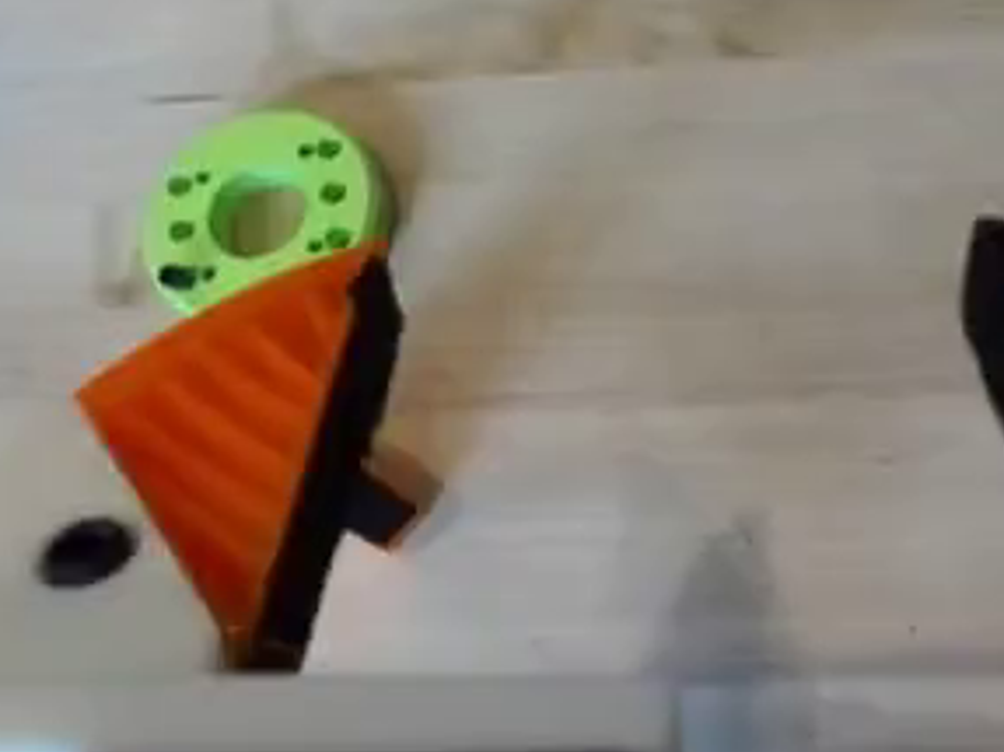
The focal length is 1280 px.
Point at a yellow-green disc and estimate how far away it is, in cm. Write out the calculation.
Position in the image: (278, 173)
Edge pixels: (146, 242), (370, 154)
Size in pixels = √((370 − 146)² + (242 − 154)²) = 241 px
Actual size ≈ 8.9 cm
Depth = focal length × actual size / size in pixels = 1280 × 8.9 / 241 = 47.3 cm
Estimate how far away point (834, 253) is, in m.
0.463
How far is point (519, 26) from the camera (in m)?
0.524
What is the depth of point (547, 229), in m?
0.482
